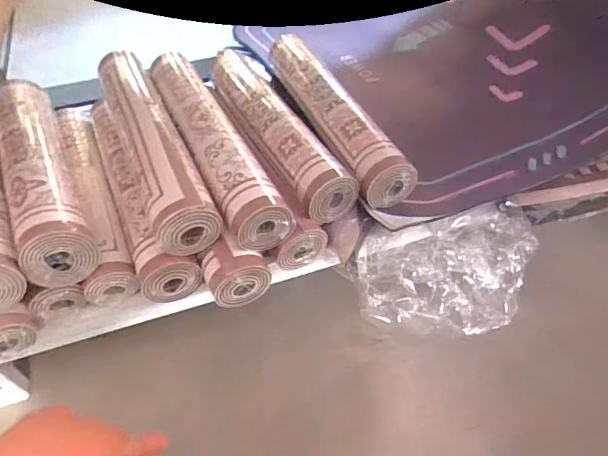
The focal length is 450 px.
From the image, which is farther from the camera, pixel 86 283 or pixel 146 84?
pixel 146 84

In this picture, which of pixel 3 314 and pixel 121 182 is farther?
pixel 121 182

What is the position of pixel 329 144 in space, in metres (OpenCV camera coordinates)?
(0.046, -0.153, 0.835)

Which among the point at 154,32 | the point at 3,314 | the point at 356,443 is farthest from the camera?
the point at 154,32

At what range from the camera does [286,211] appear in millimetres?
677

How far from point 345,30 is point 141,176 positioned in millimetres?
766

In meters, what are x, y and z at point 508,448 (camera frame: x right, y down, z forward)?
(0.351, 0.378, 0.779)

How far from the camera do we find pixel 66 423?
1.109 ft

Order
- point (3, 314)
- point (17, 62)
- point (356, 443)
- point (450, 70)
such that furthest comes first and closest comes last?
point (17, 62) > point (450, 70) > point (356, 443) > point (3, 314)

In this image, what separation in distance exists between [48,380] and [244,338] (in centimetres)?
37.4

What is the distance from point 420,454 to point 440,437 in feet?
0.157

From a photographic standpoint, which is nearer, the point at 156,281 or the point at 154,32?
the point at 156,281

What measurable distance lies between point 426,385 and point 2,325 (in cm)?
68.8

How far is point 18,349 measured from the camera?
0.659 metres

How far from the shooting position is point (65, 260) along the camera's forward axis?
2.082ft

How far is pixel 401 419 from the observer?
31.60 inches

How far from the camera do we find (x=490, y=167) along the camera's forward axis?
835mm

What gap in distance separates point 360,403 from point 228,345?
266mm

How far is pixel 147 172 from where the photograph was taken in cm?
68.4

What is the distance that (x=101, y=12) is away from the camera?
1.607 metres

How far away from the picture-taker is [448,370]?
82.9 centimetres

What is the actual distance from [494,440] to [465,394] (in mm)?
85

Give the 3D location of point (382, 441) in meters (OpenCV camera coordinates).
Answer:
(0.135, 0.367, 0.782)
